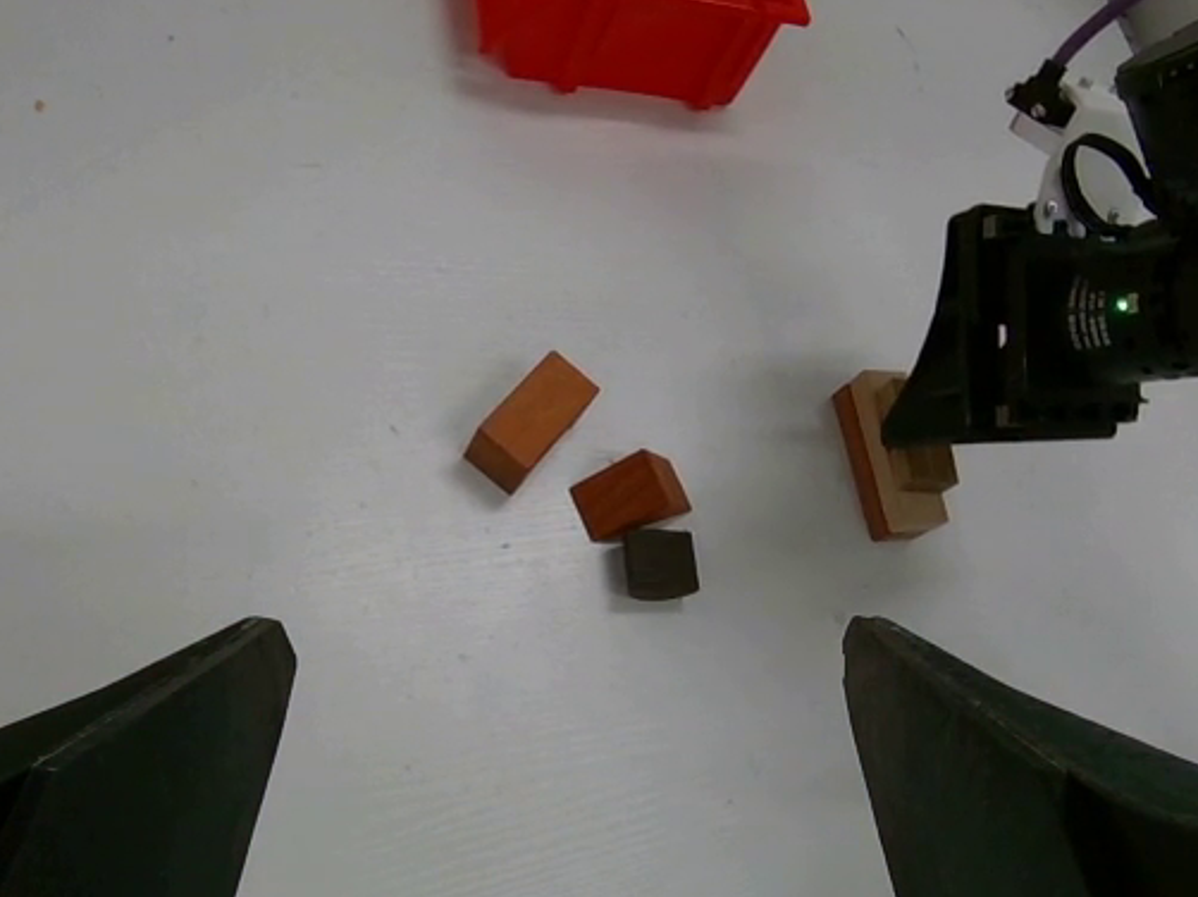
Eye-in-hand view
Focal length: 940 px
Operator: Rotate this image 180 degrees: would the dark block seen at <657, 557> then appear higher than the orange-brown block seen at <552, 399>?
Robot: yes
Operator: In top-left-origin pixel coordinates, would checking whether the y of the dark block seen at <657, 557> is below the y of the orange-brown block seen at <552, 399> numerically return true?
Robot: no
